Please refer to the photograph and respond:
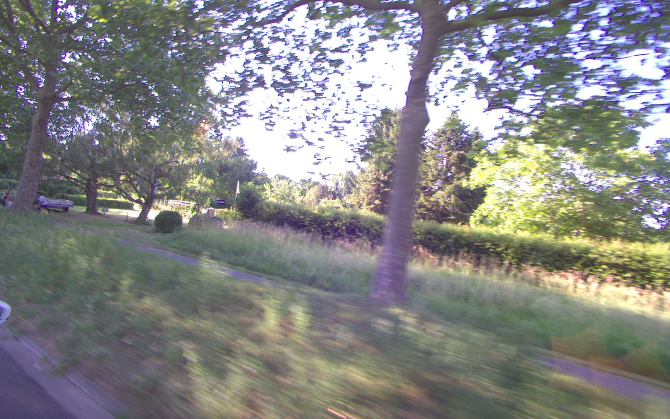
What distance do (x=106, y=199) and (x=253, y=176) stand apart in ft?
84.5

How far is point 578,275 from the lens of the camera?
48.8ft

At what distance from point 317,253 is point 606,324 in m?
11.8

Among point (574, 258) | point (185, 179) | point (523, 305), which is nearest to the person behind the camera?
point (523, 305)

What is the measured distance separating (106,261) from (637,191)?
2185cm

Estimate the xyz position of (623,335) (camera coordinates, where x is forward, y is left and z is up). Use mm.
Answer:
(9872, -8307, -3488)

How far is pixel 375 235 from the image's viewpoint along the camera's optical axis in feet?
67.3

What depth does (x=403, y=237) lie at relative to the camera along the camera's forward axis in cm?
549

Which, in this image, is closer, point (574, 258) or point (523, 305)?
point (523, 305)

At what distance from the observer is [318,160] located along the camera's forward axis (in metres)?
9.04

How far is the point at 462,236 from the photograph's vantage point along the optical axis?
58.8 feet

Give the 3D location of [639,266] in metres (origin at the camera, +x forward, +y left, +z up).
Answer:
(13.90, -12.29, -2.20)

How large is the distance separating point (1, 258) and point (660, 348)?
13858mm

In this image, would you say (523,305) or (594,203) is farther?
(594,203)

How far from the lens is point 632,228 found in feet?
57.6

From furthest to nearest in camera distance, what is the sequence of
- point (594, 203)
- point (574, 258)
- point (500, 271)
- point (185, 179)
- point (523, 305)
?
point (185, 179), point (594, 203), point (574, 258), point (500, 271), point (523, 305)

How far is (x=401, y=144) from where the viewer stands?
5707 millimetres

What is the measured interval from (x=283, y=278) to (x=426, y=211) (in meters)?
25.7

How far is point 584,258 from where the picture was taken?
1487 cm

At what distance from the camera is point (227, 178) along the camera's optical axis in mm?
64728

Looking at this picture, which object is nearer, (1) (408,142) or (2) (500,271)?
(1) (408,142)

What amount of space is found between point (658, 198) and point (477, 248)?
27.6ft

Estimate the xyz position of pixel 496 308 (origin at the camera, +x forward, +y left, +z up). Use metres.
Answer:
(11.02, -5.17, -3.03)
